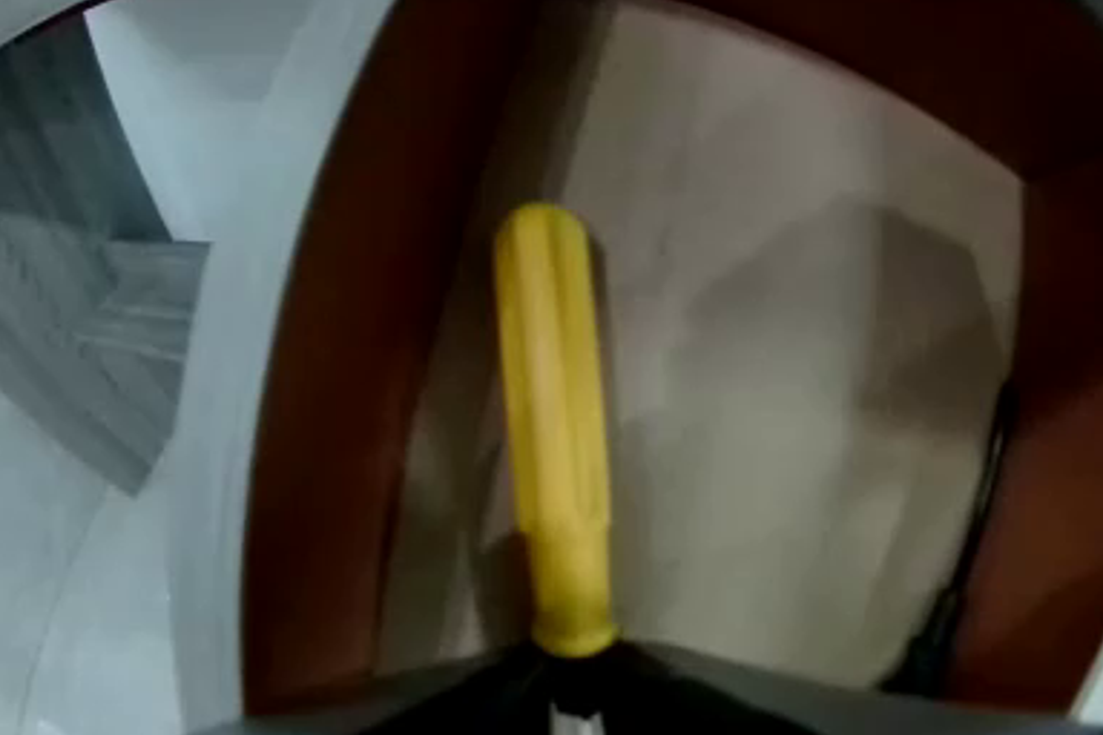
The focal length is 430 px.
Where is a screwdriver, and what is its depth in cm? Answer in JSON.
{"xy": [555, 420], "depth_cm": 9.9}
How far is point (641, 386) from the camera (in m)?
0.10
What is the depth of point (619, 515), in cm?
10.9
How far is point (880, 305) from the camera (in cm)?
10.3
